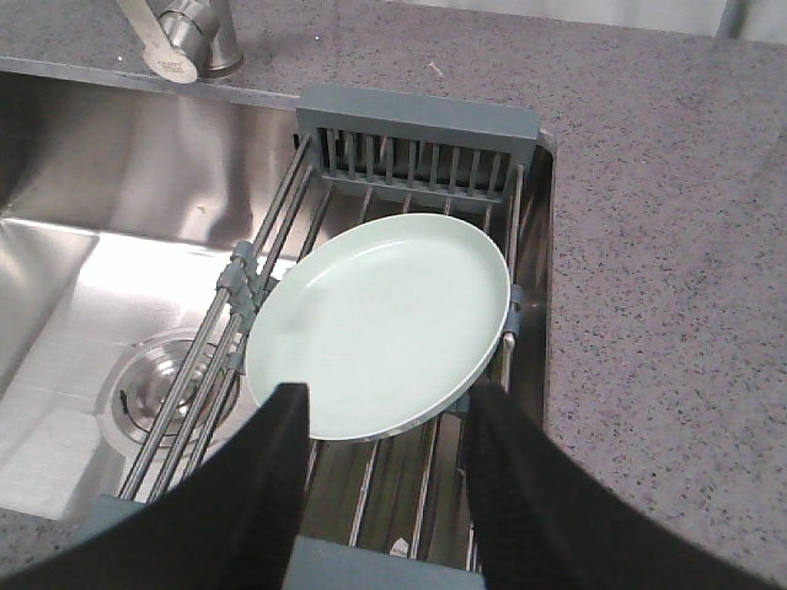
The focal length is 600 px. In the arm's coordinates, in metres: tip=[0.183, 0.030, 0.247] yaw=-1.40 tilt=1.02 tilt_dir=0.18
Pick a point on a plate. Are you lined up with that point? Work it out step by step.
Plate: at (383, 325)
Where the gripper would land if lowered vertically: (388, 582)
Gap right in the image: about -0.004 m
Gap up in the image: about 0.156 m
Image right, in the arm's axes = (cos(yaw), sin(yaw)) = (cos(-1.40), sin(-1.40)) = (0.170, -0.985)
Image up, in the arm's axes = (-sin(yaw), cos(yaw)) = (0.985, 0.170)
Move = gap right * image right + gap up * image up = -0.004 * (0.170, -0.985) + 0.156 * (0.985, 0.170) = (0.153, 0.030) m
New position = tip + move = (0.183, 0.030) + (0.153, 0.030) = (0.336, 0.060) m
Length of the move = sqrt(0.153^2 + 0.030^2) = 0.156 m
Lined up (within 0.02 m)? 0.156 >= 0.02, so no
